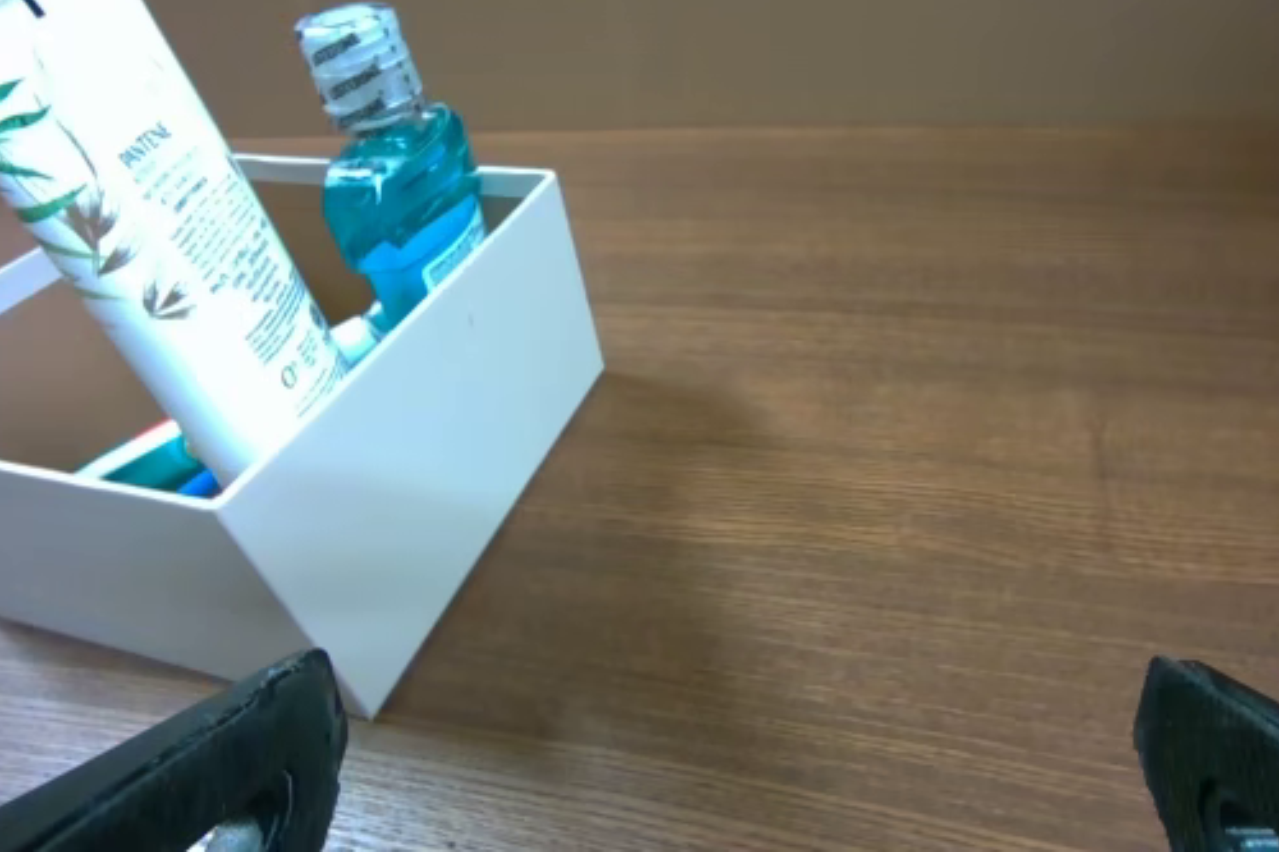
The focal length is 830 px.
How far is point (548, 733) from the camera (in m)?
0.26
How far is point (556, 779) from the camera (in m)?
0.25
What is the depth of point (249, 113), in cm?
66.9
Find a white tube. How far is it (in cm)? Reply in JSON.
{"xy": [170, 213], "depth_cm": 19.7}
